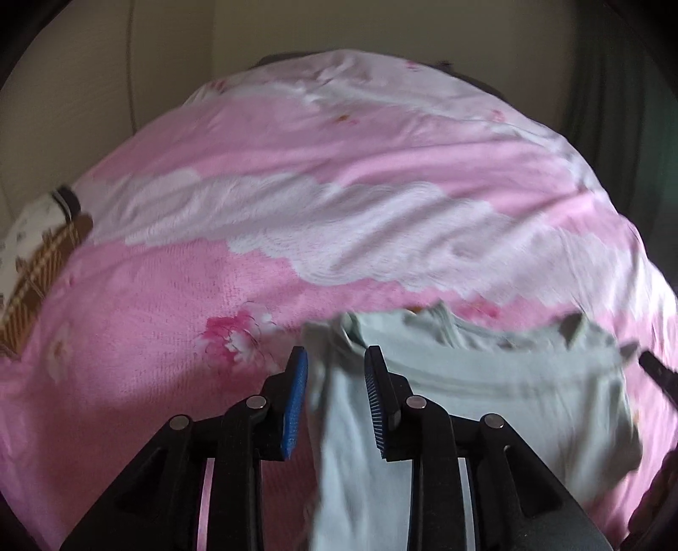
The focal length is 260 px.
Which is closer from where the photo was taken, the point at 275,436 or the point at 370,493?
the point at 275,436

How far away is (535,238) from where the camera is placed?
237 millimetres

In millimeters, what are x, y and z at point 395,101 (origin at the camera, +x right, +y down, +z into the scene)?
(119, -367, 408)

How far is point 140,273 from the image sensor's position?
17.6 centimetres

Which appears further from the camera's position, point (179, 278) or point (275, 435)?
point (179, 278)

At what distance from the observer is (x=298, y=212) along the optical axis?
241 mm

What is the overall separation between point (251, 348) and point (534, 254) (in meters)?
0.30

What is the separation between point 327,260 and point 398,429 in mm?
165

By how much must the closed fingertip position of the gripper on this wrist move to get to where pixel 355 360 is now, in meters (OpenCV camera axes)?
(0.011, 0.005, 0.008)

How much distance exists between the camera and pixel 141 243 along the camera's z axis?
0.21 m

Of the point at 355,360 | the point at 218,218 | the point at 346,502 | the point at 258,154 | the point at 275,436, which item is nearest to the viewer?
the point at 275,436

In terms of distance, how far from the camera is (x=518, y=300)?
20.3cm

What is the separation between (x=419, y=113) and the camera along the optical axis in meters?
0.37

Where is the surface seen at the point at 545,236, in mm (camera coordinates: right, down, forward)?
(259, -63, 239)

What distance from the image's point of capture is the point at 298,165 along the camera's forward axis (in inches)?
11.16

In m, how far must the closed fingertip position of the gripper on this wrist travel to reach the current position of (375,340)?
0.04

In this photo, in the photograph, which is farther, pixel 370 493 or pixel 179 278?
pixel 179 278

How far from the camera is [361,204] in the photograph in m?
0.24

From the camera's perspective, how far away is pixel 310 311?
188mm

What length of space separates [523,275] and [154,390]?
33.1cm

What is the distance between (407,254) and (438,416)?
176 mm

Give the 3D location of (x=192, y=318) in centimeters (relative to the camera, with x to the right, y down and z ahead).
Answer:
(-10.5, 2.3, 17.1)

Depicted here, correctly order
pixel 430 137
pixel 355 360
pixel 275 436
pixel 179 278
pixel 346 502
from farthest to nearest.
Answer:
pixel 430 137 > pixel 179 278 > pixel 355 360 > pixel 346 502 > pixel 275 436

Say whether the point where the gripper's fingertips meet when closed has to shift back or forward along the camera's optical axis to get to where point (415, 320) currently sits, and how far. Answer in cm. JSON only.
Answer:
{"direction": "forward", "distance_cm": 4.6}

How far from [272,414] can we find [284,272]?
0.481 feet

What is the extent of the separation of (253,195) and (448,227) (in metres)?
0.20

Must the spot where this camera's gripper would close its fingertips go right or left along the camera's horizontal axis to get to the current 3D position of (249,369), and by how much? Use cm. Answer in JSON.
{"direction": "left", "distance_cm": 5.3}
